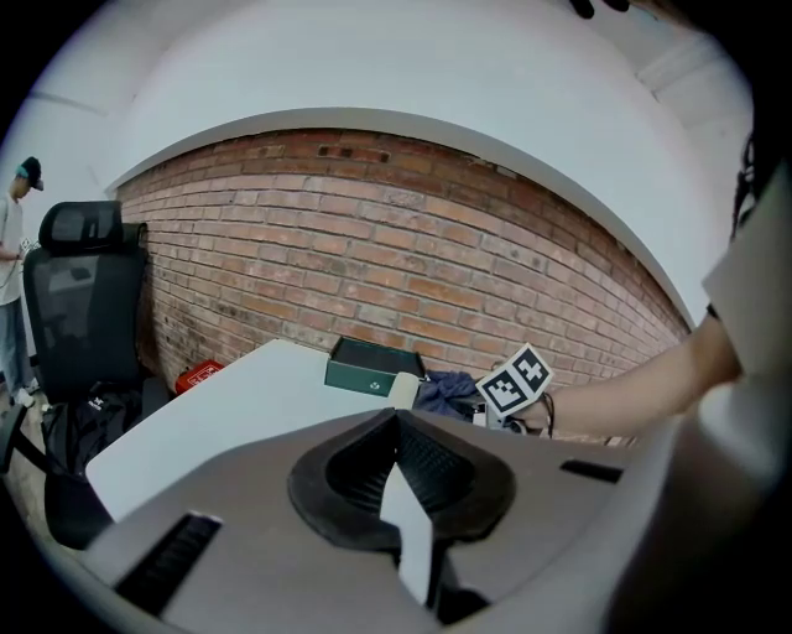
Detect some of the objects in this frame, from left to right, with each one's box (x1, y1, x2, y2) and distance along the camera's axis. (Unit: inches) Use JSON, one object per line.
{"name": "dark green box", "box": [324, 337, 426, 396], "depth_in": 17.0}
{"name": "dark blue cloth", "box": [415, 371, 476, 420], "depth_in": 14.5}

